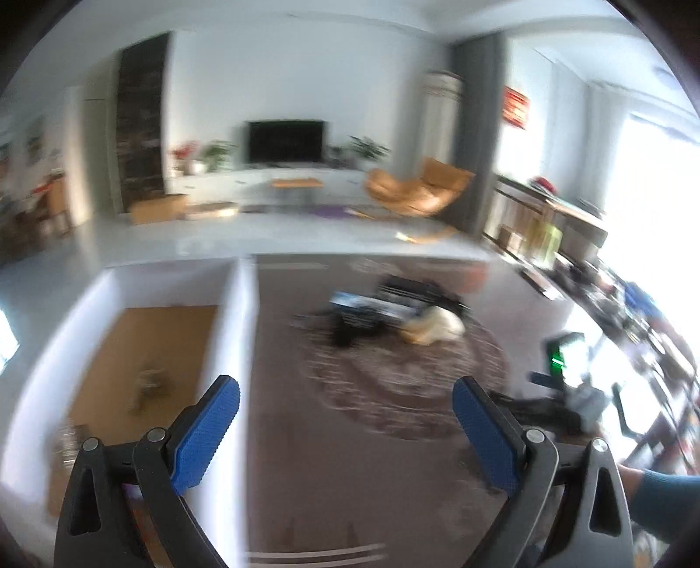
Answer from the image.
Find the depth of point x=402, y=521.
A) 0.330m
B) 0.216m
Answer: B
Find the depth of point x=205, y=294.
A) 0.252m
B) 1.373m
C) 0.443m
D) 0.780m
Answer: C
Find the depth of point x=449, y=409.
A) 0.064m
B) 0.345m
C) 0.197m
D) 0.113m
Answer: B
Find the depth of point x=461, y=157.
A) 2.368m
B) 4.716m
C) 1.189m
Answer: A
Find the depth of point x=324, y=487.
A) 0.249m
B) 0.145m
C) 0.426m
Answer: A
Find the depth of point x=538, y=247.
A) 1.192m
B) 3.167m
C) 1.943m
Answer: C
